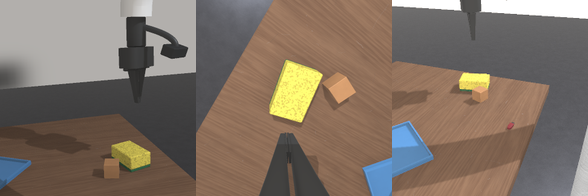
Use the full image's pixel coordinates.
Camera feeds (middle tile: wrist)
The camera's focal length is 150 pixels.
Input: Compute the distance between the fingertips and the tray.
Output: Around 15.5 in.
